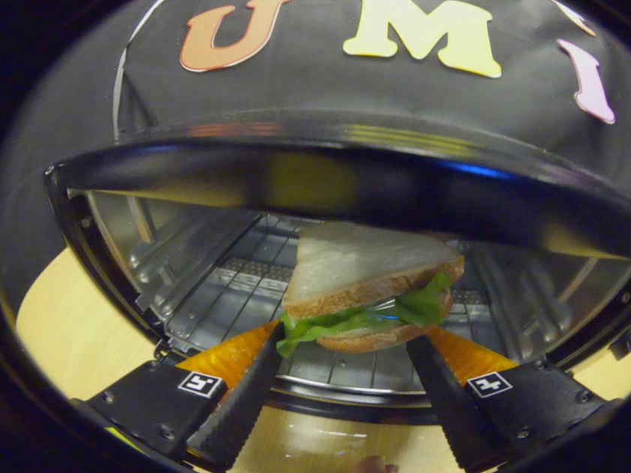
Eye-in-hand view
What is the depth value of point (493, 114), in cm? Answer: 32.8 cm
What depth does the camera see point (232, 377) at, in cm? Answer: 9.4 cm
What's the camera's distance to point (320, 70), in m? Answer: 0.367 m
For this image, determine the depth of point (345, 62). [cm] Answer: 35.5 cm
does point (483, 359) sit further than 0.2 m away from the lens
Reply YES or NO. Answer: NO
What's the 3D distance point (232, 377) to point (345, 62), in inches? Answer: 21.5 in
